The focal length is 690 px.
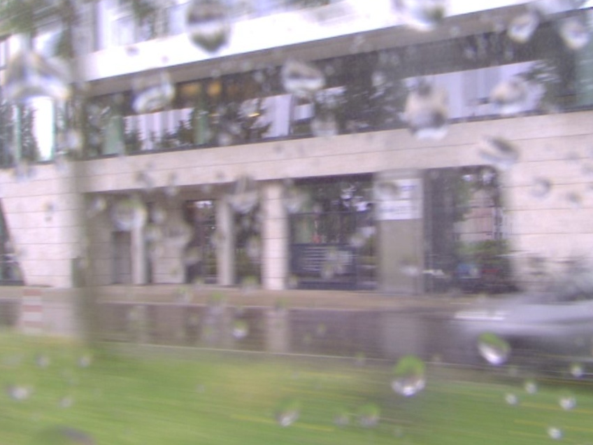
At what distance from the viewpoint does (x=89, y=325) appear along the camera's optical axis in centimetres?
719

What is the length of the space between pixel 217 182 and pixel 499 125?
32.9 feet

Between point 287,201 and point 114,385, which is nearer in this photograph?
point 114,385

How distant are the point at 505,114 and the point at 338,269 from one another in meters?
6.78

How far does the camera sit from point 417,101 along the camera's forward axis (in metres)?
4.41

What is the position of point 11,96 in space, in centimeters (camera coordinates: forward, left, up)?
(2952, 1151, 491)

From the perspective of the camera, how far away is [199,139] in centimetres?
2431

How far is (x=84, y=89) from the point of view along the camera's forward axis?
7381 mm

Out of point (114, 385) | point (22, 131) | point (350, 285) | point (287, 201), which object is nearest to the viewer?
point (114, 385)

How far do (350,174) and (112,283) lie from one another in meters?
10.8

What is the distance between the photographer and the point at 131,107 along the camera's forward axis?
28.5 m

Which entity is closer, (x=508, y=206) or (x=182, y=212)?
(x=508, y=206)

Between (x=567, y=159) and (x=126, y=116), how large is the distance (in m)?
15.9

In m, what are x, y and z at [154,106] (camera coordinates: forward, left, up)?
(28.10, 5.53, 4.38)

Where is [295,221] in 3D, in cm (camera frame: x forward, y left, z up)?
(2296, -2, 2)

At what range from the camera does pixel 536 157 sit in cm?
1748

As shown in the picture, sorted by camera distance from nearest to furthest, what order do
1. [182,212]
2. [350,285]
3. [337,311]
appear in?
[337,311] < [350,285] < [182,212]

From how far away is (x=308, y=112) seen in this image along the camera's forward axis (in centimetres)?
2234

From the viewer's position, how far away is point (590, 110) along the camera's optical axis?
55.0ft

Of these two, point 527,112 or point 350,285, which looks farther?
point 350,285

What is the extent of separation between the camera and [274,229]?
22.4 metres

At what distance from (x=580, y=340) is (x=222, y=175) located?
17.8 meters

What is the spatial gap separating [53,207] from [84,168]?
2167 centimetres
